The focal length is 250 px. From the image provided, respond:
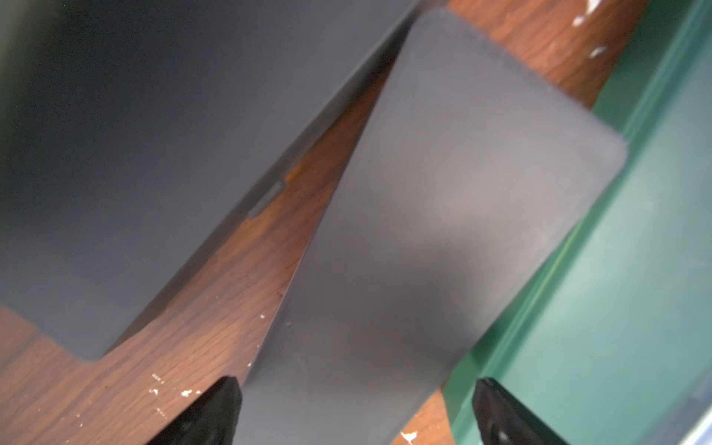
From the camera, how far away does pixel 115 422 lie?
15.2 cm

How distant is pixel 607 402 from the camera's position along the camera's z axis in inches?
3.97

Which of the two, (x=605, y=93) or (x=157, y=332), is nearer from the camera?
(x=605, y=93)

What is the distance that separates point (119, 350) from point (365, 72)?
0.580ft

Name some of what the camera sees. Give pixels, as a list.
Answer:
- dark grey case (443,231)

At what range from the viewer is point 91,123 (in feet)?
0.253

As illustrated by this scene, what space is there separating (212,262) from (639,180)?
160 millimetres

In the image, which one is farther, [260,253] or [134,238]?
[260,253]

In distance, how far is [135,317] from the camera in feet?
0.316

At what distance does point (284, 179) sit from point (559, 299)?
10.9 cm

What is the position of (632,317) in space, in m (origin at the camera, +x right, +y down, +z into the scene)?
(0.100, 0.028, 0.089)

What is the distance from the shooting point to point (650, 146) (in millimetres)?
74

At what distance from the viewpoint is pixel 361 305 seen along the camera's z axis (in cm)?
8.5

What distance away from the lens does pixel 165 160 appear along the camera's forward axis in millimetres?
79

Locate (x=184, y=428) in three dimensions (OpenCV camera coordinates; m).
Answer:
(-0.046, 0.049, 0.067)

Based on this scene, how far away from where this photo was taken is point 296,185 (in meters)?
0.101
